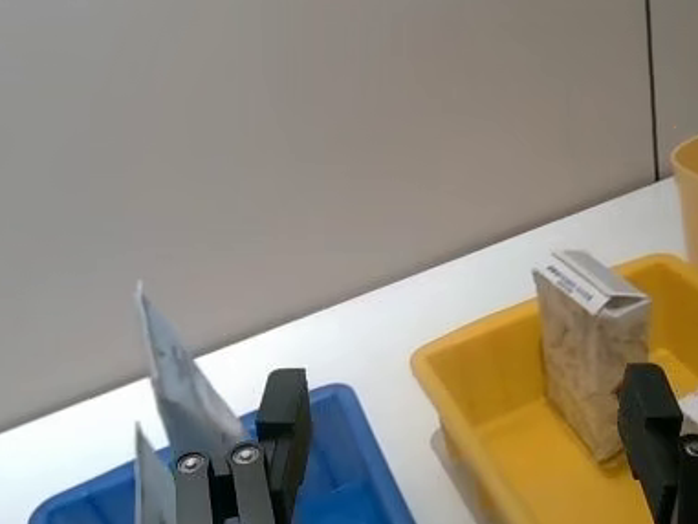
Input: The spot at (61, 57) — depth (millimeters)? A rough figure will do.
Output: 462mm
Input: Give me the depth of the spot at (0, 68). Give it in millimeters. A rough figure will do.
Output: 454mm
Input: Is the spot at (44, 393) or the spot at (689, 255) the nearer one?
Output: the spot at (689, 255)
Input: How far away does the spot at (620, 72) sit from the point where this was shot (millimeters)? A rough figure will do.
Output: 615mm
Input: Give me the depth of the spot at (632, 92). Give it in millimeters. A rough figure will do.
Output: 629mm
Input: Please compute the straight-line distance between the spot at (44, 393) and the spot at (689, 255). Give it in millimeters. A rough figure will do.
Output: 462mm
